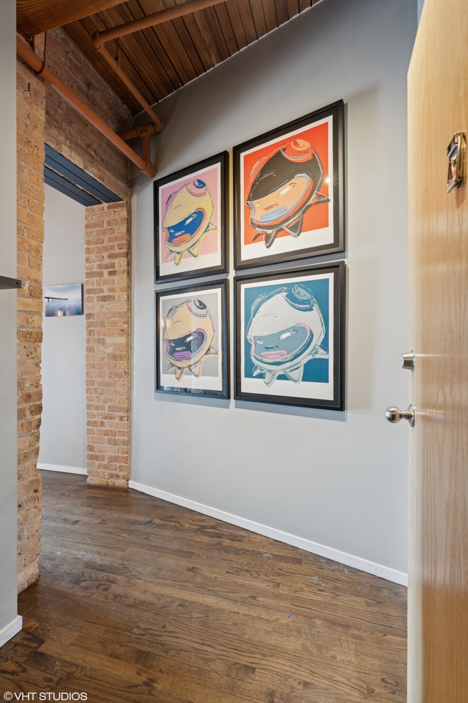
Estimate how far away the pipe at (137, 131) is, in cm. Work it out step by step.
Edges: (121, 138), (162, 125)
True size ≈ 32.8 cm
Size in the image = √((162 − 121)² + (138 − 125)²) = 43 px
Focal length ≈ 310 px
Distance = focal length × true size ÷ size in the image = 310 × 32.8 ÷ 43 = 236.5 cm
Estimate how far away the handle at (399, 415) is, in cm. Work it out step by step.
Edges: (385, 415), (414, 415)
True size ≈ 8.9 cm
Size in the image = 414 − 385 = 29 px
Distance = focal length × true size ÷ size in the image = 310 × 8.9 ÷ 29 = 95.1 cm
